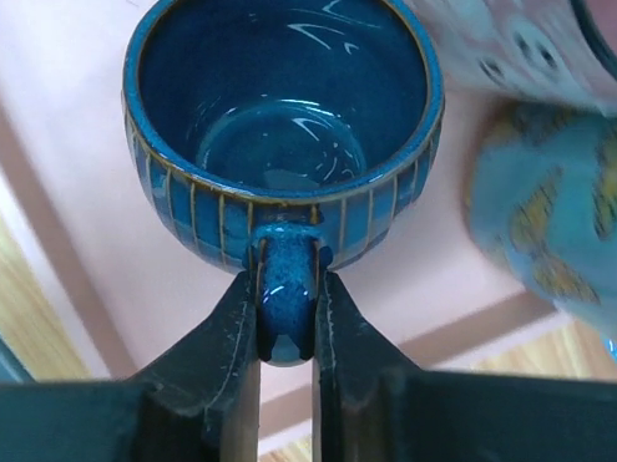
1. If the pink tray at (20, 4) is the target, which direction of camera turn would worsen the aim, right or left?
Right
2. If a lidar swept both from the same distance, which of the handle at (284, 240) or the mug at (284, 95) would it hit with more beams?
The mug
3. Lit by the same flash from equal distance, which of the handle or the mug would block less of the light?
The handle
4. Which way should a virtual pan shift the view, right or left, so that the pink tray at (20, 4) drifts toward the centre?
Left
